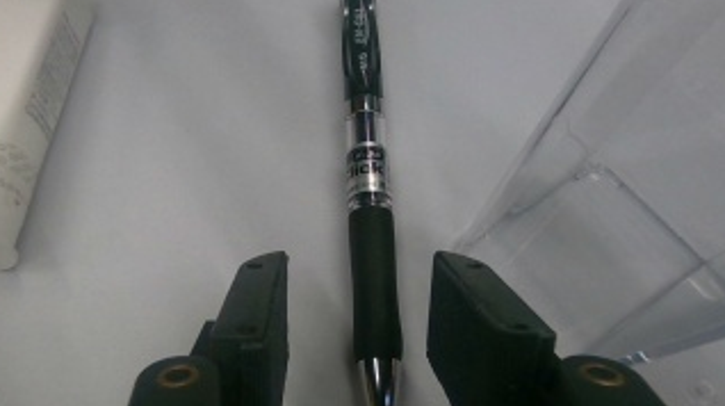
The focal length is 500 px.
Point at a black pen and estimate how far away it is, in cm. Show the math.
Location: (370, 197)
Edge pixels: (350, 210), (391, 208)
Span in the image = √((391 − 350)² + (210 − 208)²) = 41 px
Real span ≈ 1.1 cm
Depth = focal length × real span / span in the image = 500 × 1.1 / 41 = 13.4 cm
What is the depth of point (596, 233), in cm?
13.8
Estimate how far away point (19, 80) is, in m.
0.127
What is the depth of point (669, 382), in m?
0.122
